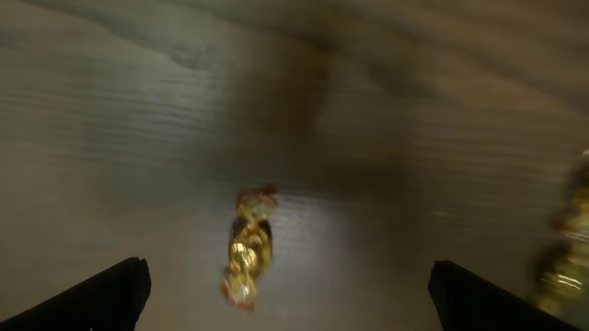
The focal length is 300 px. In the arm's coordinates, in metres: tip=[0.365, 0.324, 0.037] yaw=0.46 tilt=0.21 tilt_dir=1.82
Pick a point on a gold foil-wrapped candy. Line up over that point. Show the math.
Gold foil-wrapped candy: pixel (249, 247)
Where the gripper would land: (290, 201)
Error right in the image ~ -0.018 m
Error up in the image ~ -0.017 m
Image right, in the arm's axes = (cos(yaw), sin(yaw)) = (cos(0.46), sin(0.46)) = (0.896, 0.444)
Image up, in the arm's axes = (-sin(yaw), cos(yaw)) = (-0.444, 0.896)
Move = error right * image right + error up * image up = -0.018 * (0.896, 0.444) + (-0.017) * (-0.444, 0.896) = (-0.009, -0.023) m
Goal = tip + move = (0.365, 0.324) + (-0.009, -0.023) = (0.356, 0.301) m
Distance to move = sqrt((-0.009)**2 + (-0.023)**2) = 0.025 m
Already lined up (within 0.02 m)? 0.025 >= 0.02, so no
